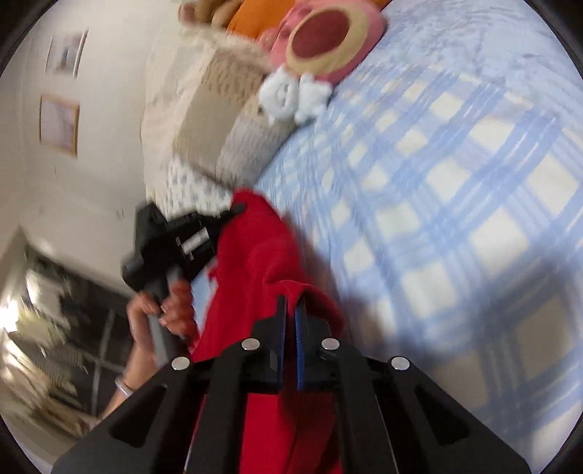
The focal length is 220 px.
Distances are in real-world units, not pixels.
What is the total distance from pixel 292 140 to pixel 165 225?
1.447 feet

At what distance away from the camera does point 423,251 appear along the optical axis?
0.534 feet

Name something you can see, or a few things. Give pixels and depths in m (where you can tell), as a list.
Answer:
- red garment [262, 262]
- bed cover [456, 182]: 0.148 m

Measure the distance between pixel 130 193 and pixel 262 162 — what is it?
4.139ft

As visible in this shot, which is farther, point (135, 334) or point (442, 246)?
point (135, 334)

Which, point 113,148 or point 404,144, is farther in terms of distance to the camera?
point 113,148

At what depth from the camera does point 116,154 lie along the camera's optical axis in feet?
3.403

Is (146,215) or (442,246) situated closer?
(442,246)

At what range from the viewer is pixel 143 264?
0.229m

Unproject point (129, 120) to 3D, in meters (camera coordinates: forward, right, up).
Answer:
(0.871, -0.914, 0.686)

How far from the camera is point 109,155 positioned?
1036 mm

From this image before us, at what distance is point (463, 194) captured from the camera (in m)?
0.140

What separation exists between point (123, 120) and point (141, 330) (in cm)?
128.7

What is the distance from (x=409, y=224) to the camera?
0.603ft

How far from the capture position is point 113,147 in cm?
99.3

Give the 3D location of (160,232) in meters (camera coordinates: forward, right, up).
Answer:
(0.237, -0.159, 0.012)

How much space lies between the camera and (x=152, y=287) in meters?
0.235

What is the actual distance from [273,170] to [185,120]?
365 millimetres
